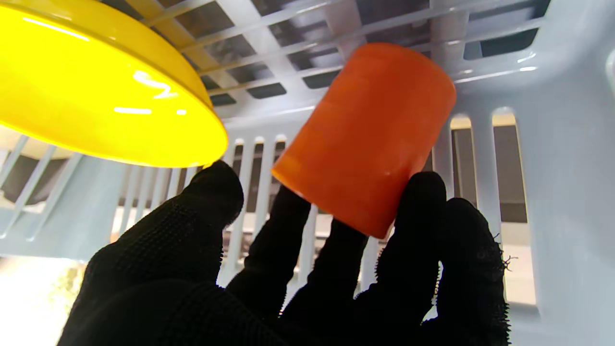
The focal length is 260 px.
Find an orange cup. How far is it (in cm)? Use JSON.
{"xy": [367, 135], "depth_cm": 10.6}
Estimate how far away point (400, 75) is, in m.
0.117
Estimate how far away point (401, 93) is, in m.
0.115
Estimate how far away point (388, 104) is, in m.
0.112
